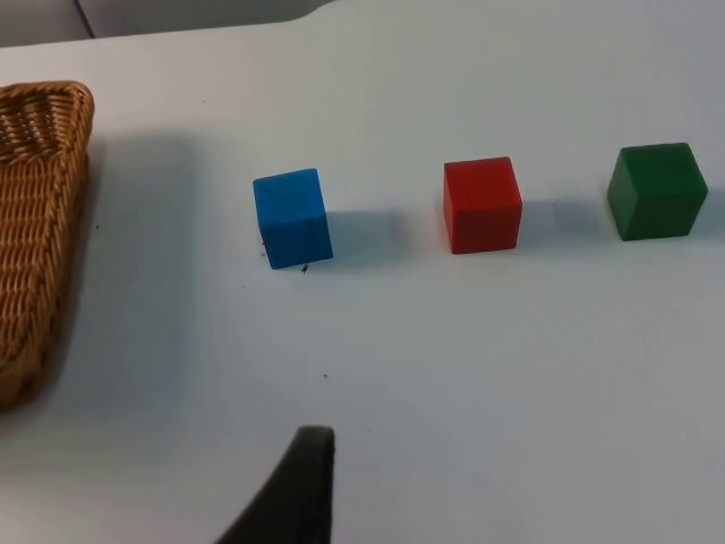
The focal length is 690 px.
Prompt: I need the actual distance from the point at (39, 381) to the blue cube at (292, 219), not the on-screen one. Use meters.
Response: 0.206 m

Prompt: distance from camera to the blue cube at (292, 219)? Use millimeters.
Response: 486 mm

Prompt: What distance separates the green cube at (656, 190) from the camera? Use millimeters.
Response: 471 mm

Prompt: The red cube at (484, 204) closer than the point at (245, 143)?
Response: yes

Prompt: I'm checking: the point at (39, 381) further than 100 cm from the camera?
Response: no

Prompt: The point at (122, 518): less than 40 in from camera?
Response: yes

